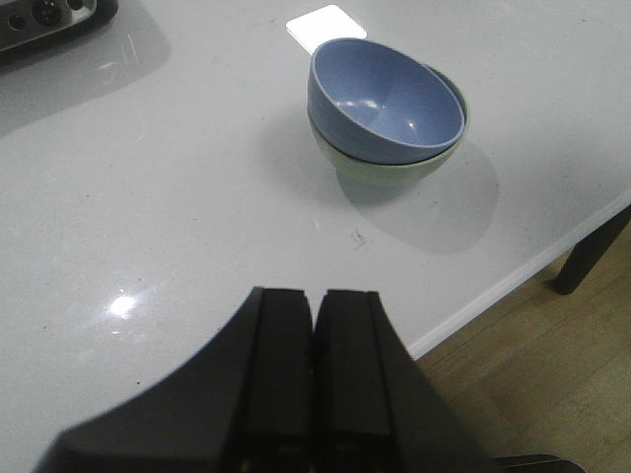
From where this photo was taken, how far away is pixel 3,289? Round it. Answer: 37 cm
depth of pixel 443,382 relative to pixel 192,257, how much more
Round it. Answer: 68 cm
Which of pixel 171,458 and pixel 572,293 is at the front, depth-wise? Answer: pixel 171,458
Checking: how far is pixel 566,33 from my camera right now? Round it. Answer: 55 cm
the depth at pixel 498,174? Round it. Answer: 43 cm
